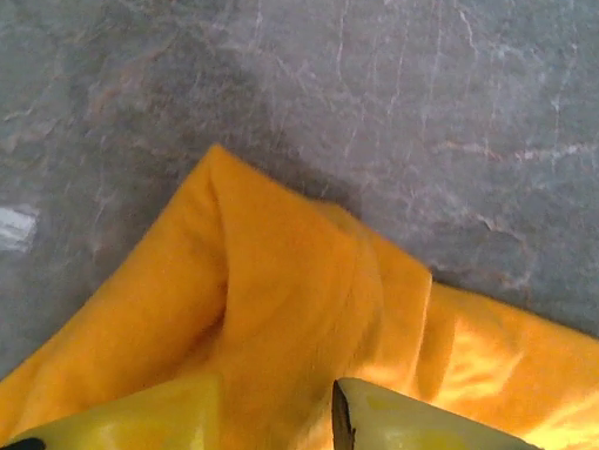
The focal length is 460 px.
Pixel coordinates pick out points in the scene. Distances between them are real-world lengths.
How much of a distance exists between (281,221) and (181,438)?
5.1 centimetres

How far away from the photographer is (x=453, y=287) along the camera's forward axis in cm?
17.3

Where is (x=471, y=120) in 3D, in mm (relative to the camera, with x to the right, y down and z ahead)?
(52, -31, 142)

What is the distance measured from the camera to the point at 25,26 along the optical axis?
10.1 cm

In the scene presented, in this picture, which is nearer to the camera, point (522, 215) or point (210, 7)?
point (210, 7)

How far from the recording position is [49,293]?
5.25 inches

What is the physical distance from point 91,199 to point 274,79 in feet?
0.20

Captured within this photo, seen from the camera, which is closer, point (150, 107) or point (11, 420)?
point (150, 107)

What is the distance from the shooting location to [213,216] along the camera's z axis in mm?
107

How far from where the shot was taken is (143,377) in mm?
114

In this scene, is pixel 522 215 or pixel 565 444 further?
pixel 565 444

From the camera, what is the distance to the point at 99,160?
0.392ft

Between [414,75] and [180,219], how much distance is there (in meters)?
0.08

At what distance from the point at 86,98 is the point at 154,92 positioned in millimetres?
17

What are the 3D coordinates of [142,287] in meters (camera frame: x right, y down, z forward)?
(-0.039, 0.015, 0.111)

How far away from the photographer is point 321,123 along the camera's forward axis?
0.13 metres

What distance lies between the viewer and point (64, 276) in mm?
132

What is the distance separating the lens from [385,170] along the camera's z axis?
14.3cm

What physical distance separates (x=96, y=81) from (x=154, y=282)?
51 millimetres

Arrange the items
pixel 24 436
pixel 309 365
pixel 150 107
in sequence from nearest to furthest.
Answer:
pixel 24 436 → pixel 309 365 → pixel 150 107

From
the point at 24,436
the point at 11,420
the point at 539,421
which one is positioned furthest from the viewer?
the point at 539,421

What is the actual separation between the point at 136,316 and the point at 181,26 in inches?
2.82

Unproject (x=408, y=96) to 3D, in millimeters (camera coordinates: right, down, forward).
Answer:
(31, -36, 133)
